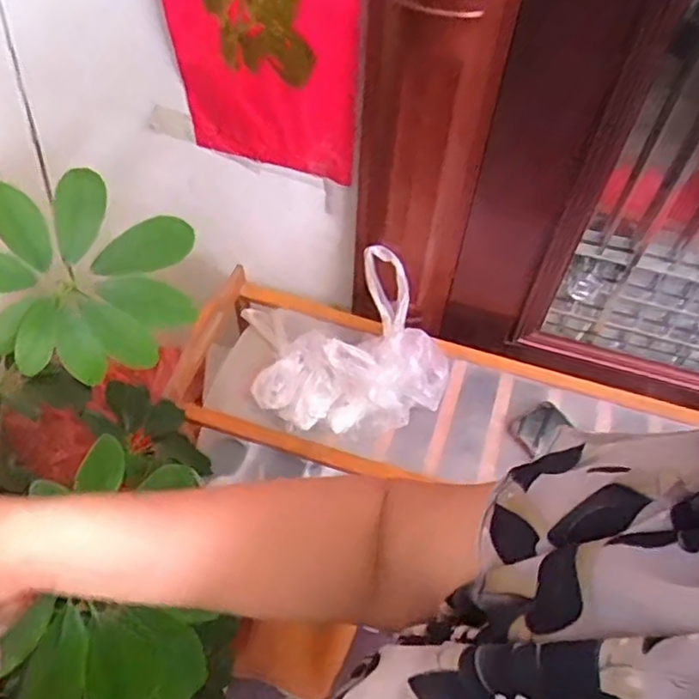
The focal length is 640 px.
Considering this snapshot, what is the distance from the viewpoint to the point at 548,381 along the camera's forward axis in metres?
0.954

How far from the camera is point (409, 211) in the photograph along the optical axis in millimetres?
936

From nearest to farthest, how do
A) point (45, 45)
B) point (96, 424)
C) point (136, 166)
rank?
point (96, 424), point (45, 45), point (136, 166)

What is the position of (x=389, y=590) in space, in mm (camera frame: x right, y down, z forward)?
(23, 136, 364)

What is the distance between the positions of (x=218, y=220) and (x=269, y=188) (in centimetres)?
12.5

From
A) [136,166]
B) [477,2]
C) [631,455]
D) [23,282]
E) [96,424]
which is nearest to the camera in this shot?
[631,455]

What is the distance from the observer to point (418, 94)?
0.710 m

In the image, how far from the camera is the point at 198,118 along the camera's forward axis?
2.829ft

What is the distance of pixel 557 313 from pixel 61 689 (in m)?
0.801

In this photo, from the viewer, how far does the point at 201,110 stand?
85.0 centimetres

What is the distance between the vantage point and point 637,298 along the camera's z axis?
917 millimetres

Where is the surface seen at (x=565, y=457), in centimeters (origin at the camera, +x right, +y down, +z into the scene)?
(11.0, 5.5, 32.9)

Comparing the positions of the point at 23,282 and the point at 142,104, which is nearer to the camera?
the point at 23,282

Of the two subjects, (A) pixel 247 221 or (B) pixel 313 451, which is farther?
(A) pixel 247 221

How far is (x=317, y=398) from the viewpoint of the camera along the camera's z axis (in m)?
0.851

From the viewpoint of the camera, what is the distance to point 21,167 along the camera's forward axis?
1.079 m

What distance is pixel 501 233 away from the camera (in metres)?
1.014

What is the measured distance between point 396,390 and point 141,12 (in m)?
0.552

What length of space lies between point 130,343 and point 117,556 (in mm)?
211

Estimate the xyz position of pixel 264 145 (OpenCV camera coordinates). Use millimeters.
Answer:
(-112, -271, 855)

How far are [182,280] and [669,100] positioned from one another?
77.3 centimetres

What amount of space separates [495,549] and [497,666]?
0.066 metres

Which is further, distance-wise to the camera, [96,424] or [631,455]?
[96,424]
